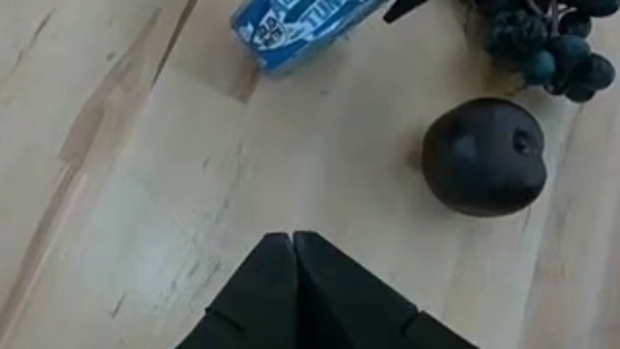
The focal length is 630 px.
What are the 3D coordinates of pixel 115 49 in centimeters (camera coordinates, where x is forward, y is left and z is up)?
(27.7, 8.9, 5.7)

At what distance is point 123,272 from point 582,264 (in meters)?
0.249

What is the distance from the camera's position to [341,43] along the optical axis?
0.329 m

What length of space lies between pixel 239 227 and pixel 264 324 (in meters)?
0.216

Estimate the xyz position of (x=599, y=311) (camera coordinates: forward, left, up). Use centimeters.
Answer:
(36.2, -15.5, -7.3)

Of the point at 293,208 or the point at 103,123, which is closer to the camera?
the point at 103,123

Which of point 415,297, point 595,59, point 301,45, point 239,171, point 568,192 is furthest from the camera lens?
point 568,192

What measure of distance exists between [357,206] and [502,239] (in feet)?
0.283

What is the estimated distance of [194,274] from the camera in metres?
0.273

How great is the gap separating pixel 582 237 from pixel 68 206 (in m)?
0.276

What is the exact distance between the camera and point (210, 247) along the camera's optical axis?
0.914 ft

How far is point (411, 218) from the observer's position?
32.5 cm

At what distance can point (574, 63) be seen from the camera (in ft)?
1.116

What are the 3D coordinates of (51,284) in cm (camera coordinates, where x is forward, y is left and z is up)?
(24.8, 10.6, -4.5)

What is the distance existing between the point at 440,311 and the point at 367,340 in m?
0.262

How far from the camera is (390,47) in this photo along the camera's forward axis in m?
0.341

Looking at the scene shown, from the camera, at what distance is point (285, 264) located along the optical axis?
9.2 centimetres

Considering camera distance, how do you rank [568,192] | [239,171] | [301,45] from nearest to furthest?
[301,45], [239,171], [568,192]

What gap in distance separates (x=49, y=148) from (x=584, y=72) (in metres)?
0.273

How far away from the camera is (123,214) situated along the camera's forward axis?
0.265m

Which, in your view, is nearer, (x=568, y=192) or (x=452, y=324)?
(x=452, y=324)

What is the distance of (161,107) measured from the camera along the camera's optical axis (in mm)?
282

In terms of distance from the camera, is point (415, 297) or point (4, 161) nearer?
point (4, 161)
